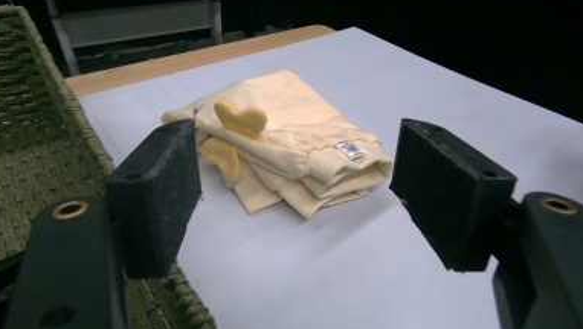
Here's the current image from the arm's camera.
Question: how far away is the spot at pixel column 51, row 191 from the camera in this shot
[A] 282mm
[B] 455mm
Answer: A

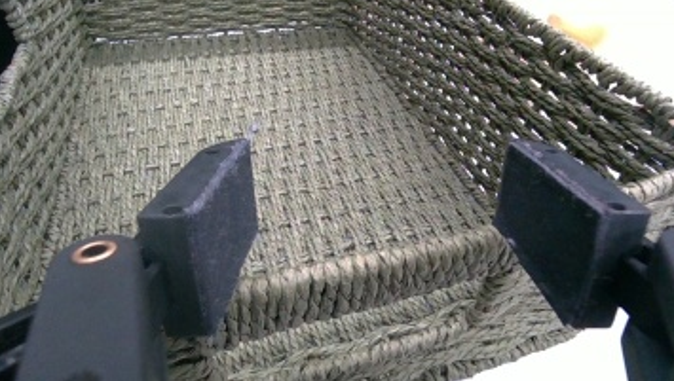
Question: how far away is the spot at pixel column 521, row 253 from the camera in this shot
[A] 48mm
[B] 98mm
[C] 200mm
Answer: B

